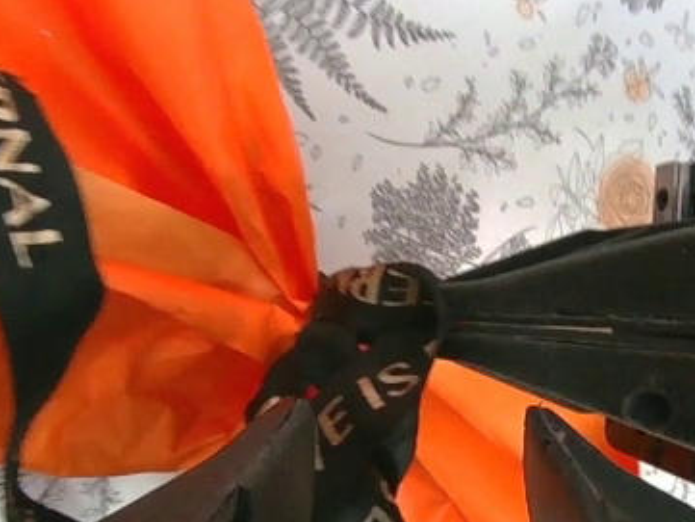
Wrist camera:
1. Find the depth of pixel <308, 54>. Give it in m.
0.256 m
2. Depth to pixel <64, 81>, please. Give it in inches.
7.3 in
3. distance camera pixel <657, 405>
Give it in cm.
13.9 cm
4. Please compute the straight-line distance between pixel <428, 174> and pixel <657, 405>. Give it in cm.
15.0 cm
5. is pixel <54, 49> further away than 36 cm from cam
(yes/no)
no
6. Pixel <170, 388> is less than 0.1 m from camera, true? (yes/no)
no
